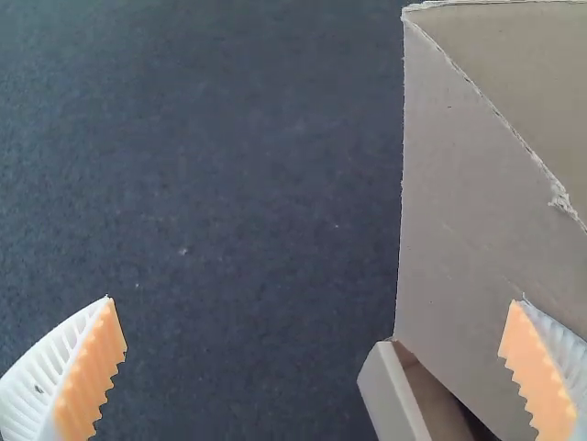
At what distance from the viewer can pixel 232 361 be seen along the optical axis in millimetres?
271

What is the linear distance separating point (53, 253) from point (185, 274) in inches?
3.85

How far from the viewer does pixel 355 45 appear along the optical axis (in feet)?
1.29

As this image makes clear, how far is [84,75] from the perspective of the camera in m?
0.37

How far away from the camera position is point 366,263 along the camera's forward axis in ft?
0.99

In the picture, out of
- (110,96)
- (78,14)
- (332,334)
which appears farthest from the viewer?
(78,14)

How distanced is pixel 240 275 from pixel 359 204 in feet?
0.29

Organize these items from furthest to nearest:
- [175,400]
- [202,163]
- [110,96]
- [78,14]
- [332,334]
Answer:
[78,14], [110,96], [202,163], [332,334], [175,400]

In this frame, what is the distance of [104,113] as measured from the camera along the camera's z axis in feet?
1.16

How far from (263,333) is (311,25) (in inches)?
10.50

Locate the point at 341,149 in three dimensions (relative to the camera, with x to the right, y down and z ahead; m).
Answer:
(0.017, -0.054, 0.341)

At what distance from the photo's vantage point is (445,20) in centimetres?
11.6

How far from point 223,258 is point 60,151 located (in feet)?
0.53

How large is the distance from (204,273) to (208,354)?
50mm

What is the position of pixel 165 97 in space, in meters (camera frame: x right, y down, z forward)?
(-0.115, -0.100, 0.360)

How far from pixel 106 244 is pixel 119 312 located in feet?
0.16

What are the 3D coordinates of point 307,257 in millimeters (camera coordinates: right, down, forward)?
(-5, 17, 302)

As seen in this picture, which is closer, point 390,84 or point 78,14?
point 390,84

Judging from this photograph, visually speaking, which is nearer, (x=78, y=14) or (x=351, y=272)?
(x=351, y=272)

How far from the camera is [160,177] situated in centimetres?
32.5

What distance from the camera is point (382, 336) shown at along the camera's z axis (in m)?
0.28

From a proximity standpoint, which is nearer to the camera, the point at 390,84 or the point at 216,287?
the point at 216,287

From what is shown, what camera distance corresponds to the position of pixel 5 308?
274mm
